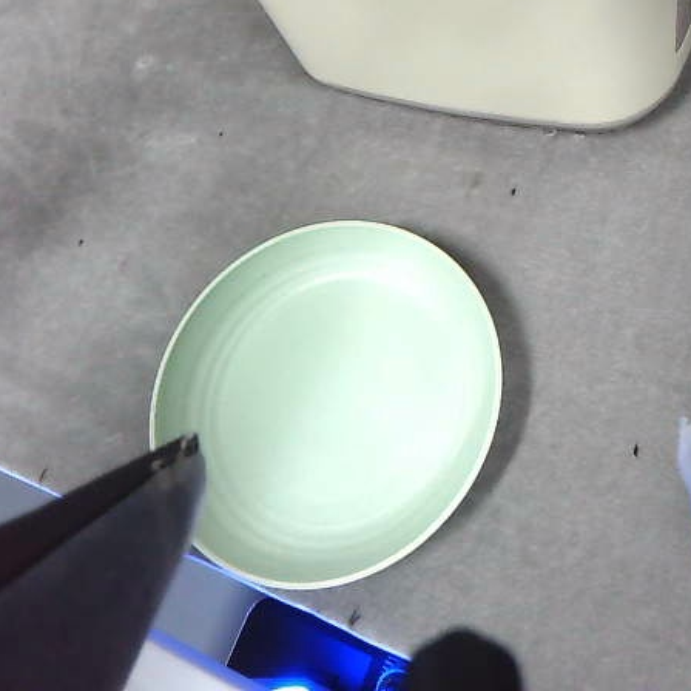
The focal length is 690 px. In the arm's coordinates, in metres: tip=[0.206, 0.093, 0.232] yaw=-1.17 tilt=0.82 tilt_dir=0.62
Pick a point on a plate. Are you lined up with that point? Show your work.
Plate: pixel (333, 375)
Spot straight below the gripper: (551, 561)
Gap right in the picture ≈ -0.116 m
Gap up in the picture ≈ 0.099 m
Picture right, in the arm's axes = (cos(yaw), sin(yaw)) = (cos(-1.17), sin(-1.17)) = (0.390, -0.921)
Picture up, in the arm's axes = (-sin(yaw), cos(yaw)) = (0.921, 0.390)
Move = gap right × picture right + gap up × picture up = -0.116 × (0.390, -0.921) + 0.099 × (0.921, 0.390) = (0.046, 0.145) m
Goal = tip + move = (0.206, 0.093) + (0.046, 0.145) = (0.252, 0.238) m
Length of the move = √(0.046² + 0.145²) = 0.152 m
Lined up (within 0.02 m)? 0.152 ≥ 0.02, so no
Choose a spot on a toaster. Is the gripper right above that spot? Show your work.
Toaster: pixel (559, 39)
Spot straight below the gripper: (551, 561)
Gap right in the picture ≈ 0.024 m
Gap up in the picture ≈ 0.226 m
Picture right, in the arm's axes = (cos(yaw), sin(yaw)) = (cos(-1.17), sin(-1.17)) = (0.390, -0.921)
Picture up, in the arm's axes = (-sin(yaw), cos(yaw)) = (0.921, 0.390)
Move = gap right × picture right + gap up × picture up = 0.024 × (0.390, -0.921) + 0.226 × (0.921, 0.390) = (0.218, 0.066) m
Goal = tip + move = (0.206, 0.093) + (0.218, 0.066) = (0.424, 0.159) m
Length of the move = √(0.218² + 0.066²) = 0.228 m
Lined up (within 0.02 m)? 0.228 ≥ 0.02, so no
